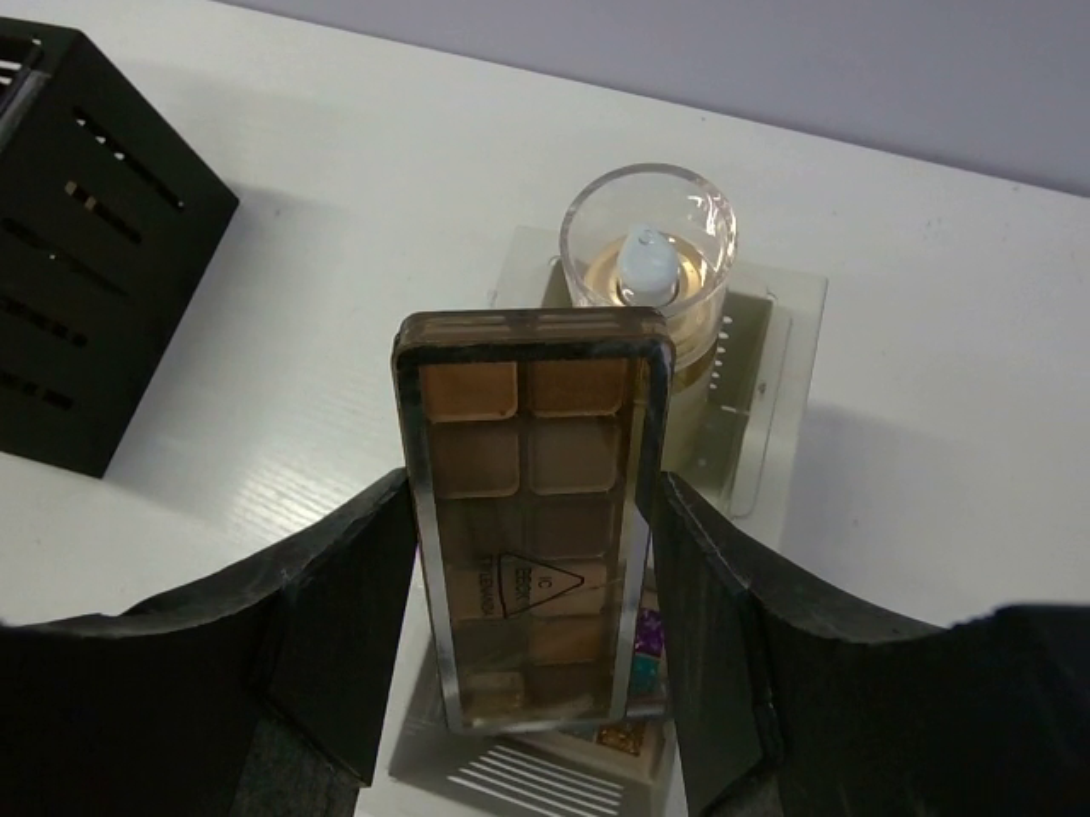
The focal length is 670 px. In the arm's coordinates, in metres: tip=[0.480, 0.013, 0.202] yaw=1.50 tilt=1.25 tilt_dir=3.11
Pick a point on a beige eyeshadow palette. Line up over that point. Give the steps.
Beige eyeshadow palette: pixel (532, 409)
Where the gripper would land: (533, 489)
Gap right in the image ≈ 0.003 m
Gap up in the image ≈ 0.008 m
Image right, in the arm's axes = (cos(yaw), sin(yaw)) = (cos(1.50), sin(1.50)) = (0.071, 0.997)
Image up, in the arm's axes = (-sin(yaw), cos(yaw)) = (-0.997, 0.071)
Move = gap right × image right + gap up × image up = 0.003 × (0.071, 0.997) + 0.008 × (-0.997, 0.071) = (-0.008, 0.004) m
Target = tip + move = (0.480, 0.013) + (-0.008, 0.004) = (0.472, 0.017) m
Distance to move = √((-0.008)² + 0.004²) = 0.009 m
Lined up before the move (within 0.02 m)? 0.009 < 0.02, so yes
